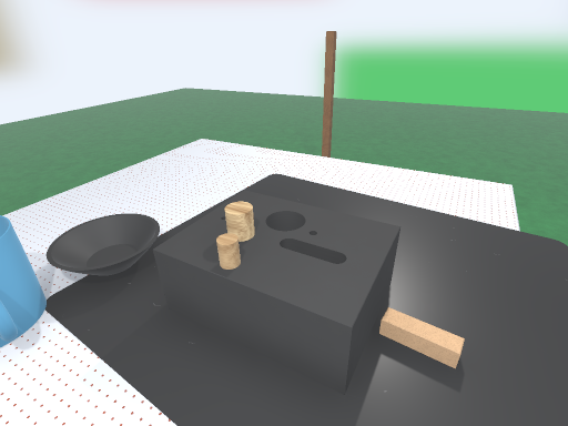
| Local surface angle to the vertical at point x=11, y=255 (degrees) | 0° |
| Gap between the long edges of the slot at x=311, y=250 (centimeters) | 1.6 cm |
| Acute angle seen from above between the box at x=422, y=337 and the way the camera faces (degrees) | 54° |
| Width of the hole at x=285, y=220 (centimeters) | 3.9 cm |
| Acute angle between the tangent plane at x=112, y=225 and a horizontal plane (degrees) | 47° |
